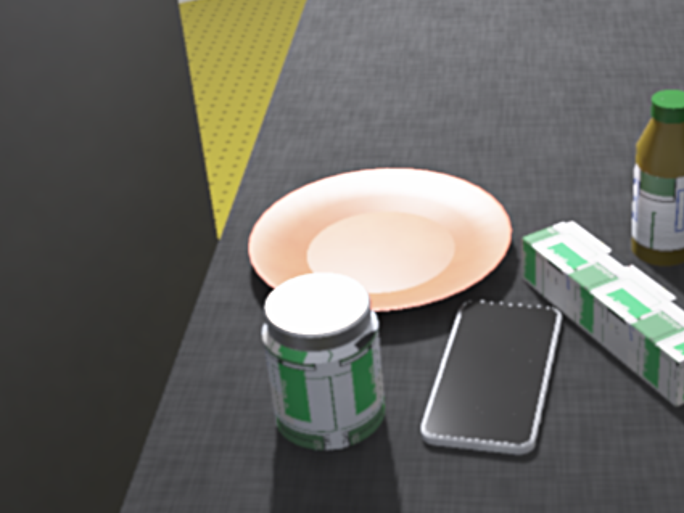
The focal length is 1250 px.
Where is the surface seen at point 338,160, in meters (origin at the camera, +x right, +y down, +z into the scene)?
(-0.003, -0.089, 1.152)

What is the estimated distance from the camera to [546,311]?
0.915 m

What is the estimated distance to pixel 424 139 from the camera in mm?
1172

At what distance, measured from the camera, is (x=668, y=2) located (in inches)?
54.84

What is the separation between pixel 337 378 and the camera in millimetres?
784

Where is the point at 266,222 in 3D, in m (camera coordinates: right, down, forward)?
(-0.062, -0.028, 1.034)

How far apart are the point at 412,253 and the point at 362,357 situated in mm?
230

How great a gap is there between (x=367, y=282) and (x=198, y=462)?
0.725 feet

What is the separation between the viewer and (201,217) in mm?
1780

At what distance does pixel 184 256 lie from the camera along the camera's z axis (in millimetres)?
1686

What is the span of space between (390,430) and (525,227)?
268 millimetres

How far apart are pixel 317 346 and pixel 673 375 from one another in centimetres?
23.8

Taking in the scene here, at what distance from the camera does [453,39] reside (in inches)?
53.43

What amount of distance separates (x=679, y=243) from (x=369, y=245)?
9.69 inches

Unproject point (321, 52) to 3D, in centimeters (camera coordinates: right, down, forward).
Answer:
(-2.3, -22.2, 135.8)

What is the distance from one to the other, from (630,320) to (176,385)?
32.1 cm

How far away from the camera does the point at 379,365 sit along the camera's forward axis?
812 mm

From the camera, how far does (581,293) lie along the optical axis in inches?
35.07
